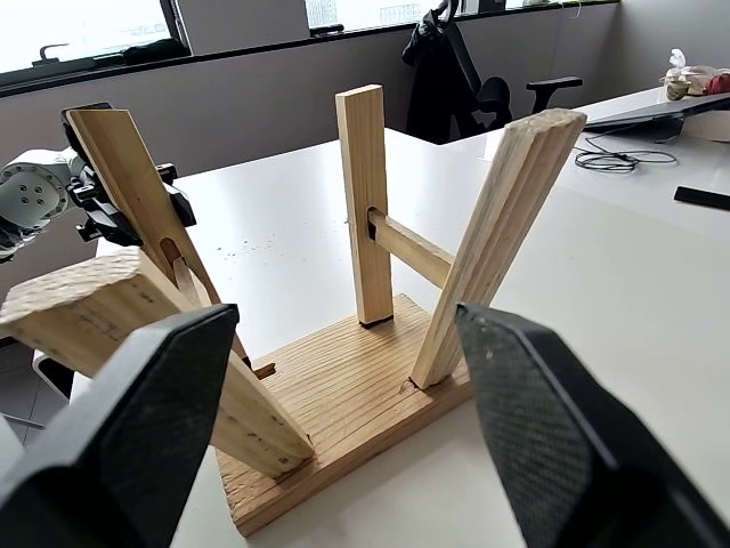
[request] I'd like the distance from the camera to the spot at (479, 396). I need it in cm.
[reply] 8.9 cm
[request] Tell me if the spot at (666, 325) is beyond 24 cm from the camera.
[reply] yes
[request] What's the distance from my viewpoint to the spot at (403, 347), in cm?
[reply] 32.4 cm
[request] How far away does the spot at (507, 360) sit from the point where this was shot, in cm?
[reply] 7.4 cm
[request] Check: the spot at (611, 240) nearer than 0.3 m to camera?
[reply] no
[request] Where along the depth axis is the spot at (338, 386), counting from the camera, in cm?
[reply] 29.8 cm
